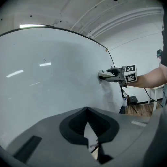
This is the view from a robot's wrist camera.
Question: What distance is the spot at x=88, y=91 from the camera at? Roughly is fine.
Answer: Around 26 cm.

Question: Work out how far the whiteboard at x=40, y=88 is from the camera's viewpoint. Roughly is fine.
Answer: Around 14 cm.

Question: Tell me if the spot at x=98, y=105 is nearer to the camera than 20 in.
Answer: Yes.

